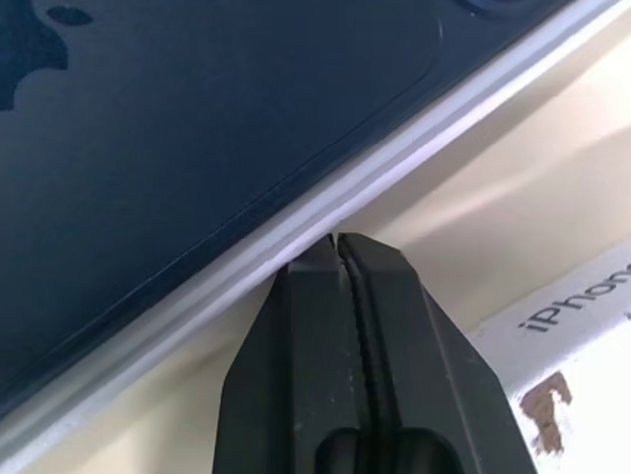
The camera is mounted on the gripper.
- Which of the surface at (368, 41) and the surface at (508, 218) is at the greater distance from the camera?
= surface at (508, 218)
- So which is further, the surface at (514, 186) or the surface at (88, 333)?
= surface at (514, 186)
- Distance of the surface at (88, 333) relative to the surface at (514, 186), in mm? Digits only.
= 80
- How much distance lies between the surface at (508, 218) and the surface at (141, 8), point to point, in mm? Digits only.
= 76
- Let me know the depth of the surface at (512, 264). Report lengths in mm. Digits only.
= 113
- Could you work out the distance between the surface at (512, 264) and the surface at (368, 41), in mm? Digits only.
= 55
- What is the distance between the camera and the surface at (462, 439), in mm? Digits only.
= 59
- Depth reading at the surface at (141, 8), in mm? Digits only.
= 74
